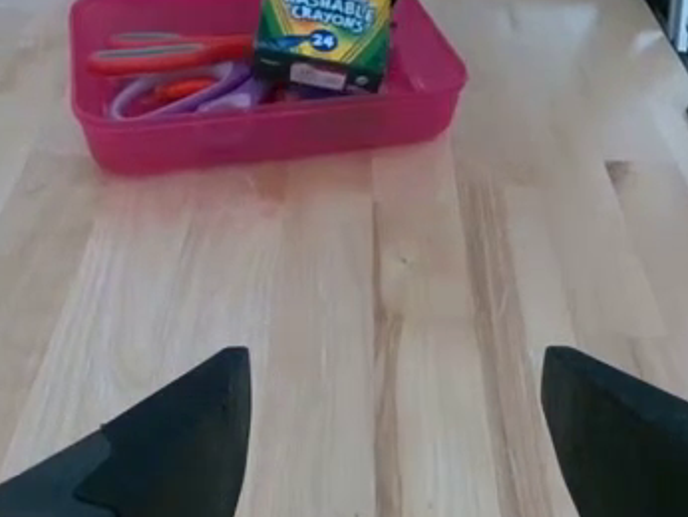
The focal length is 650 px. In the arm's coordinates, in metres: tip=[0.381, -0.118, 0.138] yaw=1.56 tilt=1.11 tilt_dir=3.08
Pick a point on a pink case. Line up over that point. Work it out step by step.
Pink case: at (199, 130)
Going straight down, the gripper lands: below the picture
Gap right in the picture ≈ -0.074 m
Gap up in the picture ≈ 0.216 m
Picture right, in the arm's axes = (cos(yaw), sin(yaw)) = (cos(1.56), sin(1.56)) = (0.011, 1.000)
Picture up, in the arm's axes = (-sin(yaw), cos(yaw)) = (-1.000, 0.011)
Move = gap right · picture right + gap up · picture up = -0.074 · (0.011, 1.000) + 0.216 · (-1.000, 0.011) = (-0.217, -0.072) m
New position = tip + move = (0.381, -0.118) + (-0.217, -0.072) = (0.164, -0.190) m
Distance to move = √((-0.217)² + (-0.072)²) = 0.229 m
Lined up before the move (within 0.02 m)? 0.229 ≥ 0.02, so no
